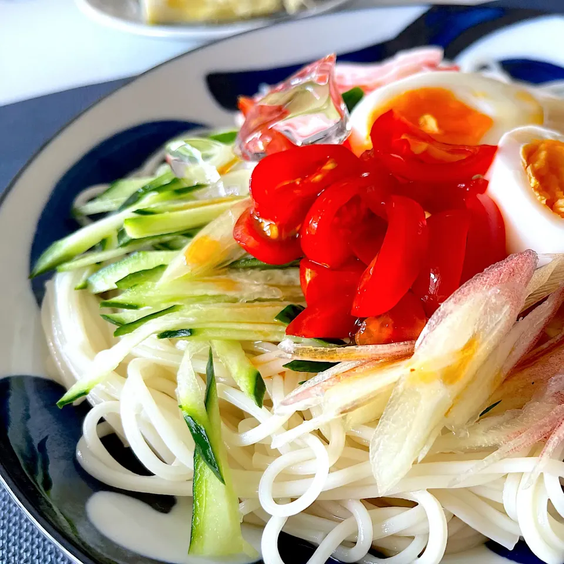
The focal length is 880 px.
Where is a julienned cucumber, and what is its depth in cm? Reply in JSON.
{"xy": [213, 490], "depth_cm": 20.1}
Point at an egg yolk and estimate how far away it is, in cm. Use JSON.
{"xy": [440, 116], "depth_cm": 25.8}
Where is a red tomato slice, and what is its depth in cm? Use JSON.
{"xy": [425, 153], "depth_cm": 21.9}
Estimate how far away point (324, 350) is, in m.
0.203
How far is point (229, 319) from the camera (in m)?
0.220
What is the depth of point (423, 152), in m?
0.219
